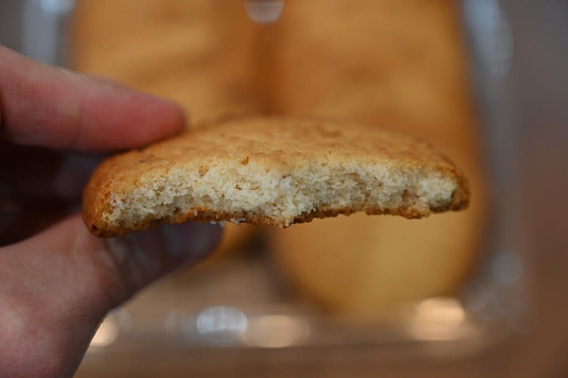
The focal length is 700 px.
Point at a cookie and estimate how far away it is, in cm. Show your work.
Pixel: (270, 176)
Edges: (86, 188), (457, 168)
Size in pixels = √((457 - 86)² + (188 - 168)²) = 372 px
True size ≈ 6.3 cm
Distance from the camera = focal length · true size / size in pixels = 700 · 6.3 / 372 = 11.9 cm
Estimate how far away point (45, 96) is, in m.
0.13
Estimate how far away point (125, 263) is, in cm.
13.6
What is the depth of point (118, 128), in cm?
14.2
